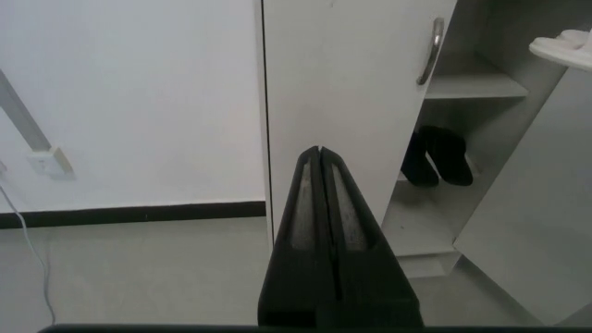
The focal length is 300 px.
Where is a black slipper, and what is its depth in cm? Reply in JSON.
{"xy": [445, 143], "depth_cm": 78.6}
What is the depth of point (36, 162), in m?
0.822
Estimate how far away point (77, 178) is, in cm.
90.2
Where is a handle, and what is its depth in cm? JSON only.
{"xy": [438, 22], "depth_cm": 40.3}
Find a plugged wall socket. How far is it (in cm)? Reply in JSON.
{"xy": [50, 163], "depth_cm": 82.6}
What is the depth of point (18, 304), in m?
0.850
